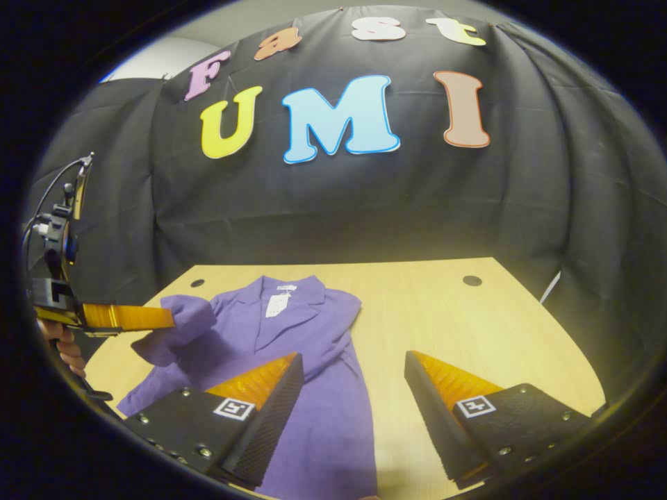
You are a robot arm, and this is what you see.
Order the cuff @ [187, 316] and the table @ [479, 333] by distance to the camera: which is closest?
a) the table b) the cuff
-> b
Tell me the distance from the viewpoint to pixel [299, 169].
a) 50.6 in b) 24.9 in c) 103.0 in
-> b
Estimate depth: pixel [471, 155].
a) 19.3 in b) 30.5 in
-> a
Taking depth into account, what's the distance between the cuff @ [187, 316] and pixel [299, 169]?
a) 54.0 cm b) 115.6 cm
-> a
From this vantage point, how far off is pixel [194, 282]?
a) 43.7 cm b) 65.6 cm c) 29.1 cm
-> b
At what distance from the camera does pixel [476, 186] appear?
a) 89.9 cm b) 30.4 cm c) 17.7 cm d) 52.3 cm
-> d
